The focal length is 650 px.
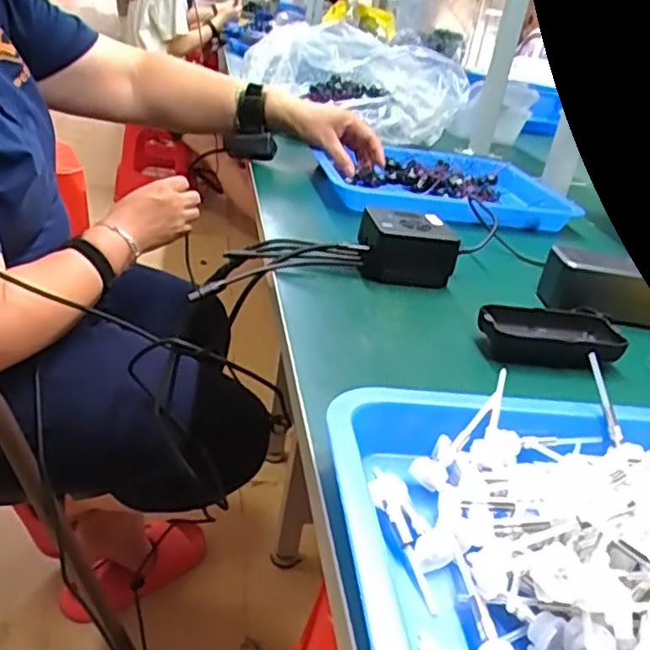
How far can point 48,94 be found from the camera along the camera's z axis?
86.5cm

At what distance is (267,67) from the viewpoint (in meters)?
1.128

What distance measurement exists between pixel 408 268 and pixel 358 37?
761mm

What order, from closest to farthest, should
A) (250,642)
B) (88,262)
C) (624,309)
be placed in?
(624,309)
(88,262)
(250,642)

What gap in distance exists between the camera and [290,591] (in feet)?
3.856

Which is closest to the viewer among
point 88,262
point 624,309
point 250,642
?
point 624,309

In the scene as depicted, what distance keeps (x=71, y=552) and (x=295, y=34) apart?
3.004 ft

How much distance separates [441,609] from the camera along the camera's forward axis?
27.4 centimetres

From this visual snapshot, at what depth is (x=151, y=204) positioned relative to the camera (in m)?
0.841

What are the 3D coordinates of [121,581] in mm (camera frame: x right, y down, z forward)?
(-351, 443, 1129)

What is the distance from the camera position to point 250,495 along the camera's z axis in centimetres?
144.7

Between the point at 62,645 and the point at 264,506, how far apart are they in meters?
0.495

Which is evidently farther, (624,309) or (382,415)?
(624,309)

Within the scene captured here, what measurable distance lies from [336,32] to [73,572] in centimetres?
96.3

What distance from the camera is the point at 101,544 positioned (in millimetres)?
1061

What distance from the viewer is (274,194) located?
38.12 inches

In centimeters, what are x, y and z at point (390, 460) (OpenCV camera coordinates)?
(3.6, 7.4, 35.4)

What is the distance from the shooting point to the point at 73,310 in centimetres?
66.9

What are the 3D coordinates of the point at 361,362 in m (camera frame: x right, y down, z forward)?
(0.026, 0.027, 0.464)

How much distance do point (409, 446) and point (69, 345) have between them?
0.575 meters

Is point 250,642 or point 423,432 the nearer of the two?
point 423,432

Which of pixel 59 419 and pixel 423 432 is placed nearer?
pixel 423 432

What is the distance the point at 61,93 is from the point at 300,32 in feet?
1.555
